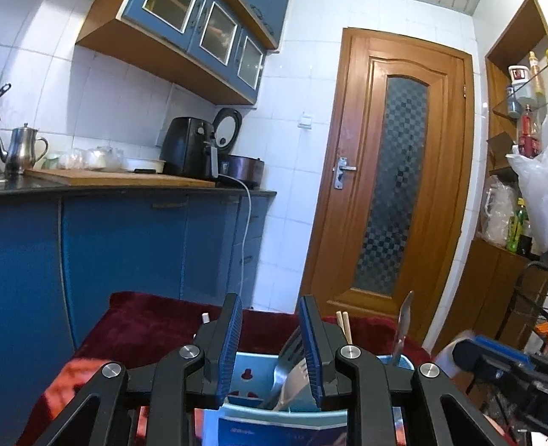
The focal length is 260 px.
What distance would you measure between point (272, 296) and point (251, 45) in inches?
61.53

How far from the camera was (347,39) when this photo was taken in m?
1.309

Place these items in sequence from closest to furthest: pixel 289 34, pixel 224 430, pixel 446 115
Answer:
1. pixel 224 430
2. pixel 446 115
3. pixel 289 34

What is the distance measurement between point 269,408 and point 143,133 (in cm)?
130.3

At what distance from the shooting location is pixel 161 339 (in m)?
0.337

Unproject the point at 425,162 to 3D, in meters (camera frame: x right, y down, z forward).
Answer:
(0.840, -0.342, 1.263)

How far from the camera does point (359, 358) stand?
7.2 centimetres

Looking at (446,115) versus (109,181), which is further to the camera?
(446,115)

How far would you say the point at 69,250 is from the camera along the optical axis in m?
0.445

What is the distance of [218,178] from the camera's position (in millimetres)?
1277

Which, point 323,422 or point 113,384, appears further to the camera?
point 323,422

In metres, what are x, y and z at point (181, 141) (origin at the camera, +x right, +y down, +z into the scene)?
(-0.407, -0.362, 1.073)

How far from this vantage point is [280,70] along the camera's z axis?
1487 millimetres

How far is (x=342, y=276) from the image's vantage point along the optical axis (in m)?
1.463

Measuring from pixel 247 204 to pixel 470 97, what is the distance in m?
1.478

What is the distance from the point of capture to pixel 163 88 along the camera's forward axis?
1163 millimetres

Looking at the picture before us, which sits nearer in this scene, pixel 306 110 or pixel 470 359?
pixel 470 359

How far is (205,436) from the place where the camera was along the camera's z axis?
0.492 ft

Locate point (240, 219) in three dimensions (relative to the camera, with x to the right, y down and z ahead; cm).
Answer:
(-16.2, -1.5, 125.3)

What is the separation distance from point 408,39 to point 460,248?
4.317 ft

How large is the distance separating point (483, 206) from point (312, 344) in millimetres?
1426

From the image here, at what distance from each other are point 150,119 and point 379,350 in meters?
1.339

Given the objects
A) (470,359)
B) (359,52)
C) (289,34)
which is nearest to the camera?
(470,359)
